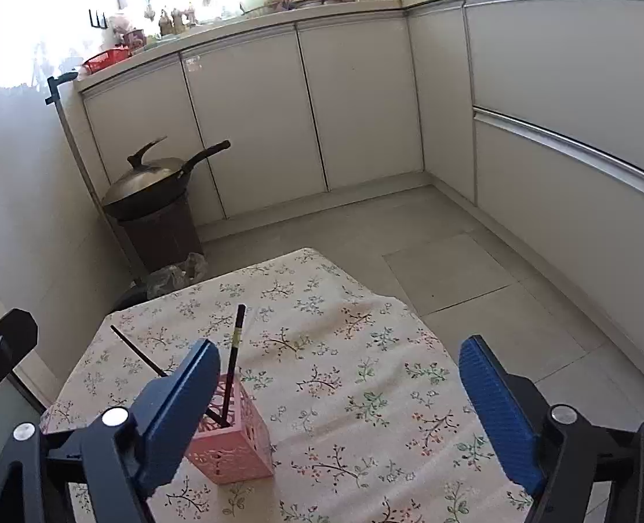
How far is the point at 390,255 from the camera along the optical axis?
109.5 cm

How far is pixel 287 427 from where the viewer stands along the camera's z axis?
377 mm

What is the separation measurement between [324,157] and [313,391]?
103.5 cm

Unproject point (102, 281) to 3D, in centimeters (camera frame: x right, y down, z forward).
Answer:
(-71.0, 7.0, 99.7)

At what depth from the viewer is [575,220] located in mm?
623

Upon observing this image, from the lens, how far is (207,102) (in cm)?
110.1

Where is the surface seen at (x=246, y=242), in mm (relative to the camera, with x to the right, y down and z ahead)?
(-289, -72, 1341)

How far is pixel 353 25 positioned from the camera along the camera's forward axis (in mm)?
1044

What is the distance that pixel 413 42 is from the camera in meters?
1.082

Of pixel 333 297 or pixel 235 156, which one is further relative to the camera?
pixel 235 156

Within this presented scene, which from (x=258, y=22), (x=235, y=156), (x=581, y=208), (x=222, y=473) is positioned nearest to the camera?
(x=222, y=473)

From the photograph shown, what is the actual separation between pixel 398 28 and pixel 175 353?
1.233 metres

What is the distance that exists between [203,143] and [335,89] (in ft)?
1.670

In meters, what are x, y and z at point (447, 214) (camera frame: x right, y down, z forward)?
(0.455, -0.169, 1.233)

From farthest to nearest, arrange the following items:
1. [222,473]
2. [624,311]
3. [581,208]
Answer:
[581,208] > [624,311] > [222,473]

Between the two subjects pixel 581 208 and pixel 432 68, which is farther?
pixel 432 68

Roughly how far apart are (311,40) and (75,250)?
101.5 cm

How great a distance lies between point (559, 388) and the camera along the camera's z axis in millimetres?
575

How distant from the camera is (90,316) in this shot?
0.877 m

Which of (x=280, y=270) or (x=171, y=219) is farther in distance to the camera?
(x=171, y=219)

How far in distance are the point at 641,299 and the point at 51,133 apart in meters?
1.522

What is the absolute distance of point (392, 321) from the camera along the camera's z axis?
1.603 ft

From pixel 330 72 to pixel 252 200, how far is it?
0.556m
